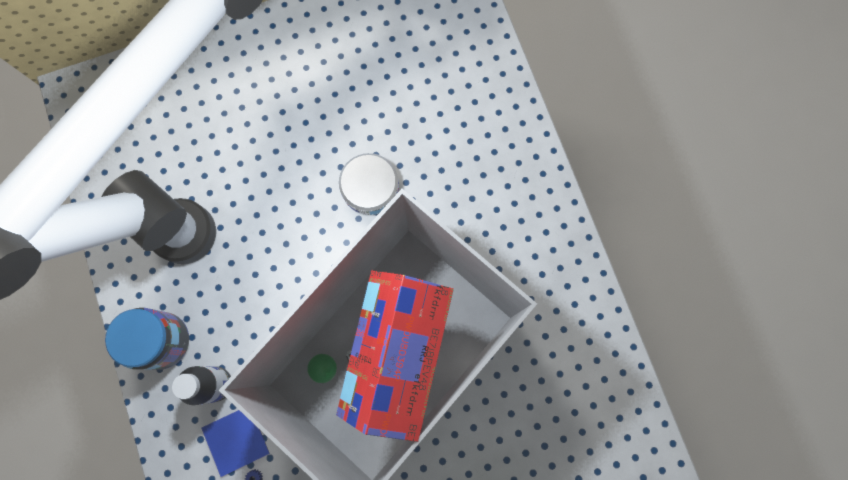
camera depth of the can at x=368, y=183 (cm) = 98.5
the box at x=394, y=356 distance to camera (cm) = 72.5
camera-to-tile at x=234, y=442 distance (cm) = 95.3
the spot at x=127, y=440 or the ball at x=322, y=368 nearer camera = ball at x=322, y=368
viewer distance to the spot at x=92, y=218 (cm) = 75.6
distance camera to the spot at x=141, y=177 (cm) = 85.3
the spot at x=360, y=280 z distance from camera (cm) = 96.8
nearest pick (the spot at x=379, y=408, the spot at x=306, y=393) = spot at x=379, y=408
